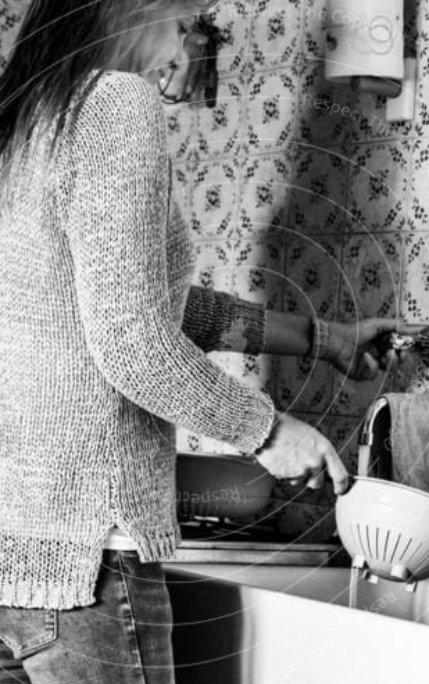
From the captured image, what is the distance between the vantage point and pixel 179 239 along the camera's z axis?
1.01 m

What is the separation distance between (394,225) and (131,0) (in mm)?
540

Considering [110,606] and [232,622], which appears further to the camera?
[232,622]

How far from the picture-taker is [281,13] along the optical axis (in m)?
1.64

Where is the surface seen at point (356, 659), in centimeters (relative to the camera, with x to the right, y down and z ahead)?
(11, 24, 102)

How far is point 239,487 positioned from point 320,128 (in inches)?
17.4

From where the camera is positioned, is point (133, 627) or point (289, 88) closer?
point (133, 627)

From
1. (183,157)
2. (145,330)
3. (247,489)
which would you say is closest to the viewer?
(145,330)

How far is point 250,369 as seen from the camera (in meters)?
1.68

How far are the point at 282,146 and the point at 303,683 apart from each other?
30.5 inches

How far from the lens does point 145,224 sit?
918 mm

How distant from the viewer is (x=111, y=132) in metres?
0.92

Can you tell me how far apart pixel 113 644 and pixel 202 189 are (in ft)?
3.04

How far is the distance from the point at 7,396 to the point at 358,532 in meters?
0.39

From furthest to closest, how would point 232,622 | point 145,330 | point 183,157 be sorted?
point 183,157
point 232,622
point 145,330

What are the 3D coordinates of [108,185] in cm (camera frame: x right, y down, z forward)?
(-7, -11, 91)

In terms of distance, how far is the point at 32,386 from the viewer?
3.12 feet

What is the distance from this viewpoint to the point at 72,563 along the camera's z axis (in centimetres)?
94

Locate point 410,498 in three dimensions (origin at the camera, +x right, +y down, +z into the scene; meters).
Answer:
(0.17, 0.14, 1.16)

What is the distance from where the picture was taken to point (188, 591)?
3.90 ft

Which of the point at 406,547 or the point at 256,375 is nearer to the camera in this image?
the point at 406,547

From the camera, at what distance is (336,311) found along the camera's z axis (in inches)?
61.5

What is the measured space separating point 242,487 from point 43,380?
558 mm
